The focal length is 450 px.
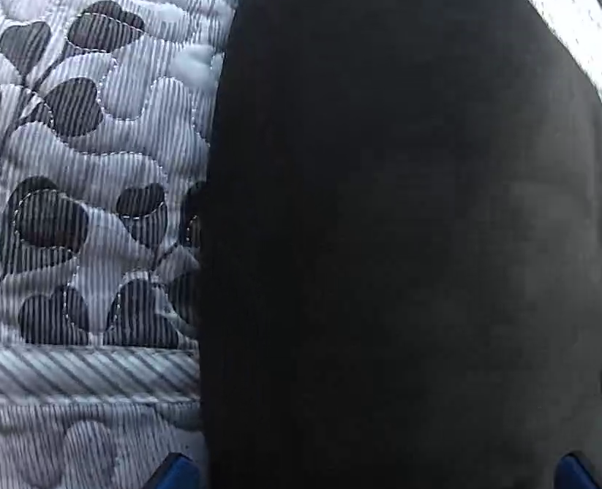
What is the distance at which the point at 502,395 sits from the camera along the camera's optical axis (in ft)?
0.369

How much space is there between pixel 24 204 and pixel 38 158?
1.4cm

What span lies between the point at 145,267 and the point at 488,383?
11.4 centimetres

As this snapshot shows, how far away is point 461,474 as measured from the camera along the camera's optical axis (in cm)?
10.7

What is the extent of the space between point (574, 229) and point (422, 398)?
82mm

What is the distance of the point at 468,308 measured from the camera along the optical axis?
0.369 ft

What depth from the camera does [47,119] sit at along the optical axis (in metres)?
0.125

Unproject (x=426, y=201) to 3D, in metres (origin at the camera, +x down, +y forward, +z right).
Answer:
(-0.012, 0.114, 0.032)

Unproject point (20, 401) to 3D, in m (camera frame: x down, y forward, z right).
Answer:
(0.040, 0.109, -0.086)

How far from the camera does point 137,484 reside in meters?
0.127

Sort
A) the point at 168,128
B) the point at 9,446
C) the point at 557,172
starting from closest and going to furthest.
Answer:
the point at 9,446
the point at 557,172
the point at 168,128

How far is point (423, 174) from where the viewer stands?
116 mm

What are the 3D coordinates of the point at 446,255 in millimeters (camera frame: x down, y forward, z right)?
(2, 113, 38)

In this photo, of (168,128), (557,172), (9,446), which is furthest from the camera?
(168,128)

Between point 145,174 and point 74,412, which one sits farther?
point 145,174

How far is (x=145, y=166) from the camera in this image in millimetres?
144

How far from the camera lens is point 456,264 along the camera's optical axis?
0.113 meters

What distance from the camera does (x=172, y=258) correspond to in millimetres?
152

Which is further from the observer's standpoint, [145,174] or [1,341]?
[145,174]

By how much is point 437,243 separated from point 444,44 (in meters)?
0.062

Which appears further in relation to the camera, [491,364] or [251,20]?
[251,20]

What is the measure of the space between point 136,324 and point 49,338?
31 mm
